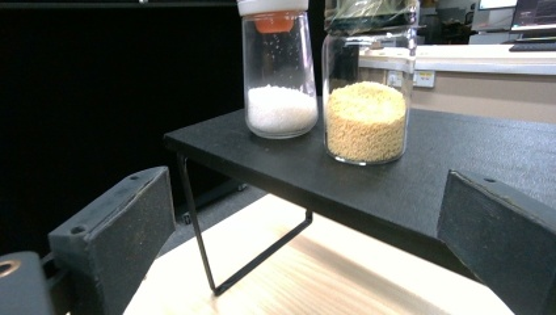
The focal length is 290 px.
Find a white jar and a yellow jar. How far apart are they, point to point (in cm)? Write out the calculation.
White jar: at (278, 72), depth ≈ 22.7 cm
Yellow jar: at (366, 99), depth ≈ 18.0 cm
Difference across the image ≈ 6.3 cm
Depth difference = 22.7 - 18.0 = 4.7 cm
Total distance = sqrt(difference across the image^2 + depth difference^2) = sqrt(6.3^2 + 4.7^2) = 7.9 cm
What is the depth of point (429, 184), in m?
0.168
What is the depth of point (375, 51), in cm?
16.7
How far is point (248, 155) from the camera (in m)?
0.228
